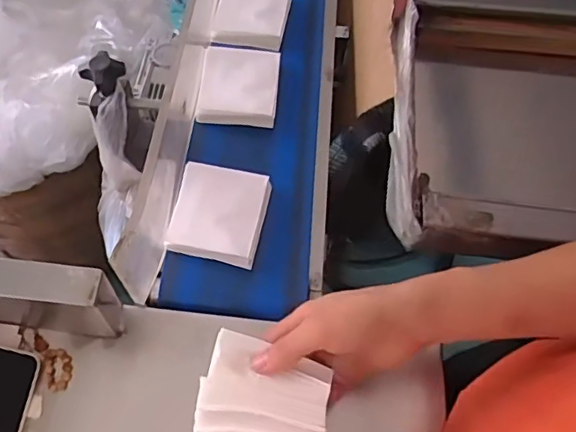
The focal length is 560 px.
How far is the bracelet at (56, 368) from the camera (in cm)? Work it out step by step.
Endpoints: (58, 348), (58, 393)
Actual span ≈ 4.1 cm
Span in the image = 393 - 348 = 45 px
Depth = focal length * actual span / span in the image = 560 * 4.1 / 45 = 51.0 cm
